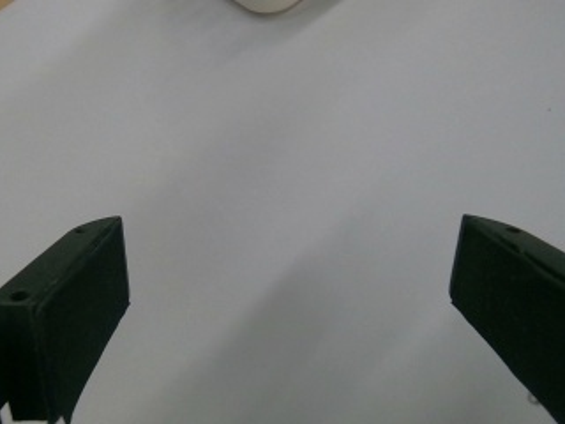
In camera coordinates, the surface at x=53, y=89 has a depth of 230 mm.
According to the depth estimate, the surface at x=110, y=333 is 86 mm from the camera.
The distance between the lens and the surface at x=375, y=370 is 139 mm.
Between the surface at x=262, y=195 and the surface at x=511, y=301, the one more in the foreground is the surface at x=511, y=301.
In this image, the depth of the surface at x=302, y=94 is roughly 199 mm.
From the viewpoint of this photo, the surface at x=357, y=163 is 177 mm away.
